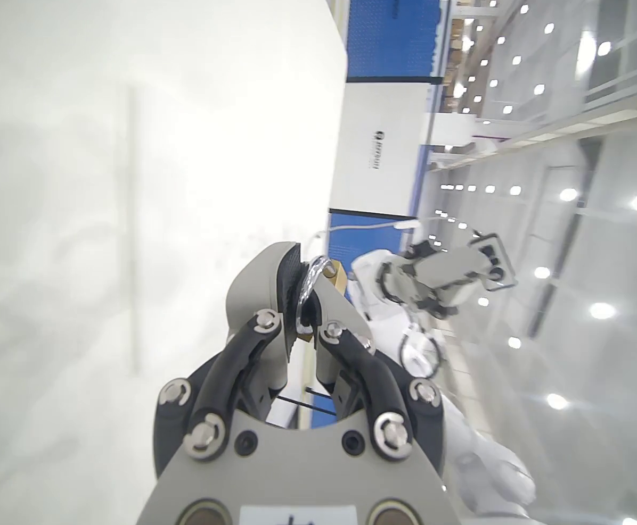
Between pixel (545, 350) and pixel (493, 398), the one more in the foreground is pixel (545, 350).
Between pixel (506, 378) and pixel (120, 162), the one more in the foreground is pixel (120, 162).
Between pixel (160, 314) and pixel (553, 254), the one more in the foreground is pixel (160, 314).
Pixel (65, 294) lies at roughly twelve centimetres from the camera.
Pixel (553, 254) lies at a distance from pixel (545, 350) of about two hundred seventy centimetres.
